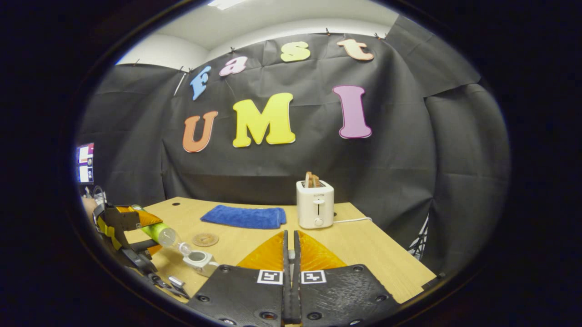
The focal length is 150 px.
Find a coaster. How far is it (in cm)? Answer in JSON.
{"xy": [205, 239], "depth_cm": 40.7}
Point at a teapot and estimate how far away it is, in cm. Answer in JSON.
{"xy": [198, 260], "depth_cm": 23.0}
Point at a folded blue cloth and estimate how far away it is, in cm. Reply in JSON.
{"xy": [243, 217], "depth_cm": 61.6}
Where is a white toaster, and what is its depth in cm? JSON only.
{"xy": [314, 204], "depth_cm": 47.1}
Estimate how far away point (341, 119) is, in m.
0.613
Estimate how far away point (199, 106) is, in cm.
83.0
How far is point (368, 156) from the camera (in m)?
0.617
